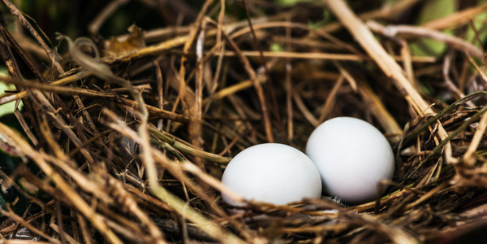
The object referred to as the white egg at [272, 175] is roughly 3.0 centimeters long.
